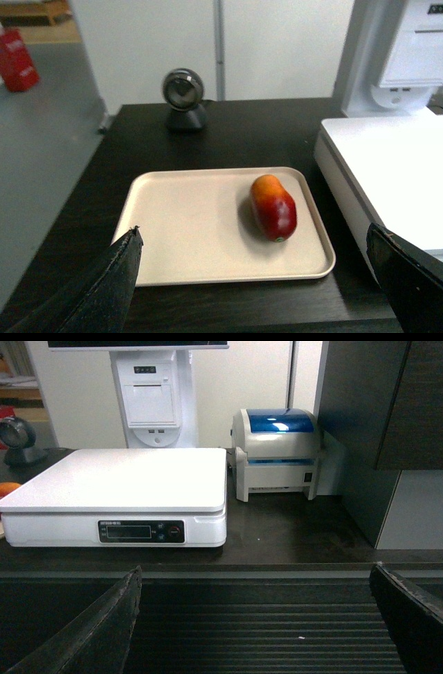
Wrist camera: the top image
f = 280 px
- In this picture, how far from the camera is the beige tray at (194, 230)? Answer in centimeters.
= 41.6
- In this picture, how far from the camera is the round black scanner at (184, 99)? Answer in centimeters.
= 60.4
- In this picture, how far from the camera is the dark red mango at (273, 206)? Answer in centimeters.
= 37.6
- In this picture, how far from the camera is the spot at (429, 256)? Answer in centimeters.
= 8.0
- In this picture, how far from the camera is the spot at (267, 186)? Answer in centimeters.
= 40.8
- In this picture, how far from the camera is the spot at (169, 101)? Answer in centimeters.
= 60.8
